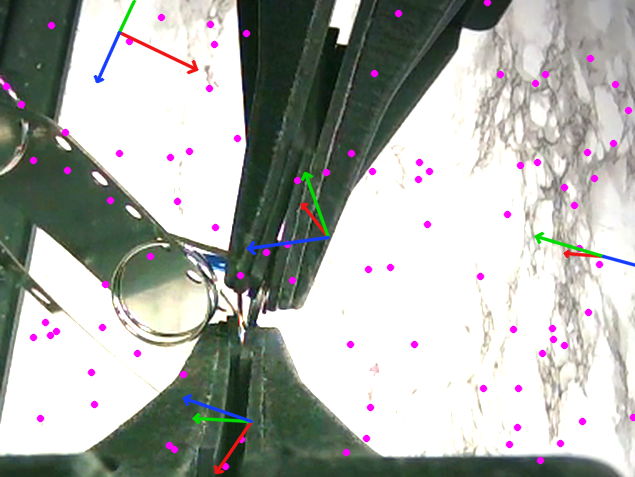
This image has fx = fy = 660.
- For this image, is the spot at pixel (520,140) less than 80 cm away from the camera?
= yes
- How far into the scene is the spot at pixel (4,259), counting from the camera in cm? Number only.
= 29.5
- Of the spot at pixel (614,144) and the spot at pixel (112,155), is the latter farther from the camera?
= no
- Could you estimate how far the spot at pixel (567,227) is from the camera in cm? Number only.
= 53.5
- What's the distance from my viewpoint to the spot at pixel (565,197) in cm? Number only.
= 54.1
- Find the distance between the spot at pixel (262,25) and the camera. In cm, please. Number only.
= 10.5
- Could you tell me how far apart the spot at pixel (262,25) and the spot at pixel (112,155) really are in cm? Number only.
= 24.6
